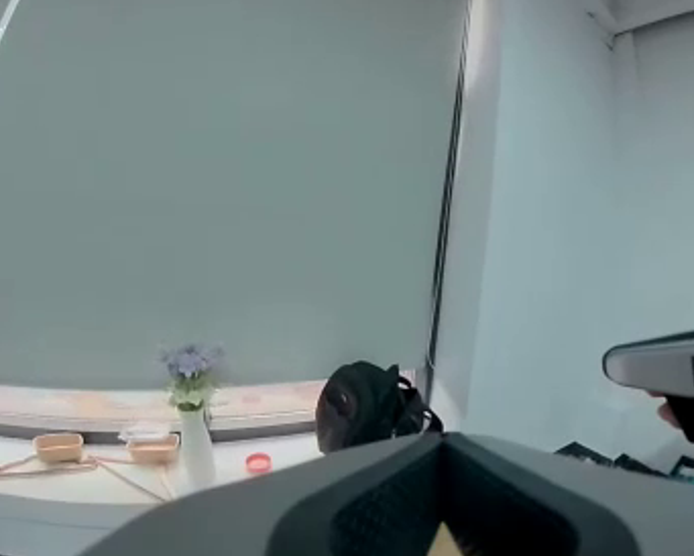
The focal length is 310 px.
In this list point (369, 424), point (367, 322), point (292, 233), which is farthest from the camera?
point (367, 322)

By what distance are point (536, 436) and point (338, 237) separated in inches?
52.77

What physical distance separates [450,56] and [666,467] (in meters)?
2.35

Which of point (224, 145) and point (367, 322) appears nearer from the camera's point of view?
point (224, 145)

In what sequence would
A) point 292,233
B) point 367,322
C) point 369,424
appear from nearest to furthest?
point 369,424 → point 292,233 → point 367,322

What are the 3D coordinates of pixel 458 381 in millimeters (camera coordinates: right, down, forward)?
(420, 410, 1097)

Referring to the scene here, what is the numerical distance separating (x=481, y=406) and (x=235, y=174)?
1.19 metres

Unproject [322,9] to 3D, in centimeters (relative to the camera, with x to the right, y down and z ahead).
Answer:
(-14.8, -96.0, 93.9)

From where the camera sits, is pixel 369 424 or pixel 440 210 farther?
pixel 440 210

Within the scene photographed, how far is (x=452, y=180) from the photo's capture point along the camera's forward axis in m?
1.19

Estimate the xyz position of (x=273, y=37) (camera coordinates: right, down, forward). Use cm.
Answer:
(-28.6, -78.7, 90.8)

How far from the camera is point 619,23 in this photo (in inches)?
42.79

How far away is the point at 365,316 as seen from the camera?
1139 millimetres

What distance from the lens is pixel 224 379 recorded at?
3.255ft

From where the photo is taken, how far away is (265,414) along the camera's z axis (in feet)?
3.84

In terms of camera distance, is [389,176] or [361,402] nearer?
[361,402]

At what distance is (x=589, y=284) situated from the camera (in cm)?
124.1

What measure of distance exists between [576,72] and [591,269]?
106.3cm

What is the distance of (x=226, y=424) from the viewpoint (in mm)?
1098

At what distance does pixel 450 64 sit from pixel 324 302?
44.70 inches

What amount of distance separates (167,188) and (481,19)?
1434 millimetres

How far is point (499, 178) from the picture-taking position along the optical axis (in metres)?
0.99

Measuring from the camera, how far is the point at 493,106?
992 millimetres
